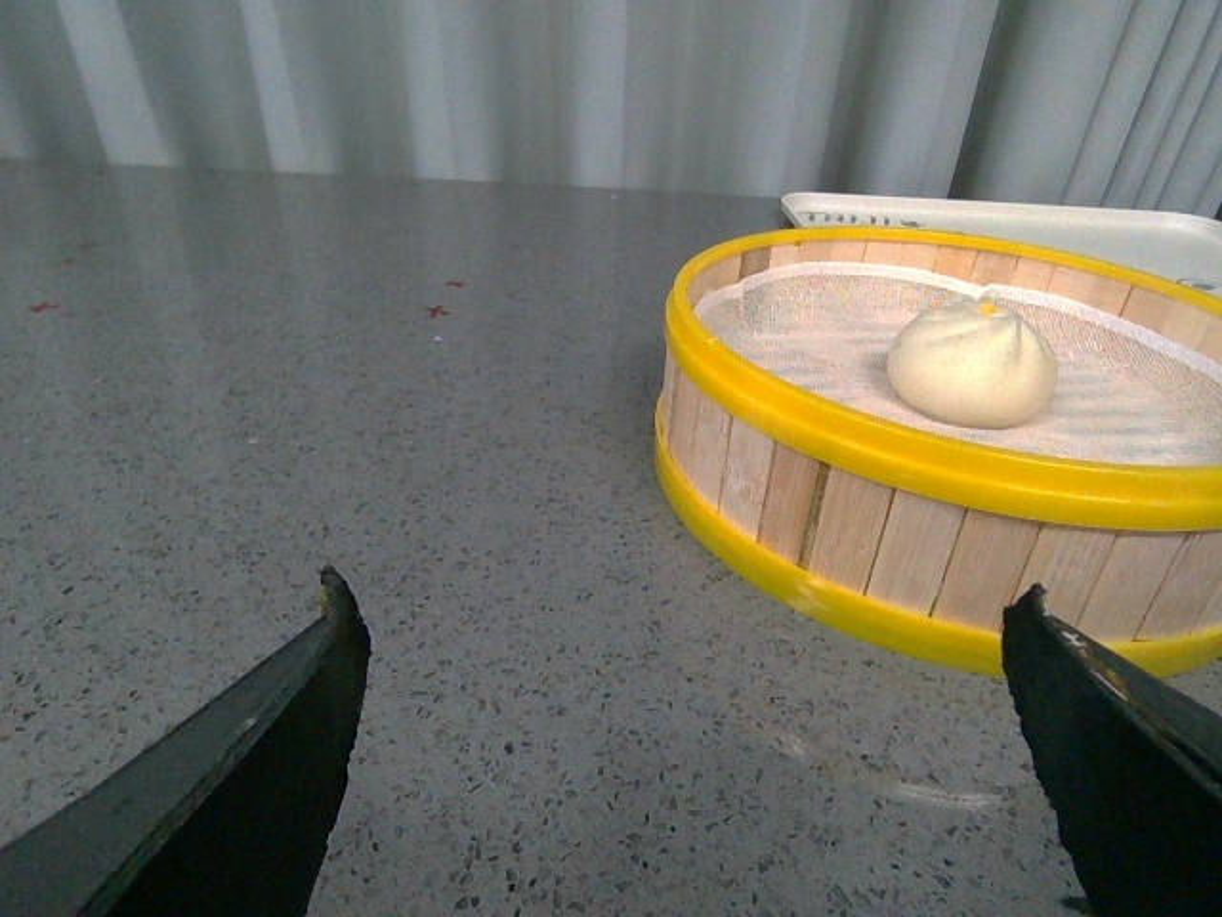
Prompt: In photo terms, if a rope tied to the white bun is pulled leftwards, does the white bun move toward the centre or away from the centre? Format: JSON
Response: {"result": "toward the centre"}

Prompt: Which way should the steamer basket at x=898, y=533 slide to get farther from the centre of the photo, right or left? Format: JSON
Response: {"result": "right"}

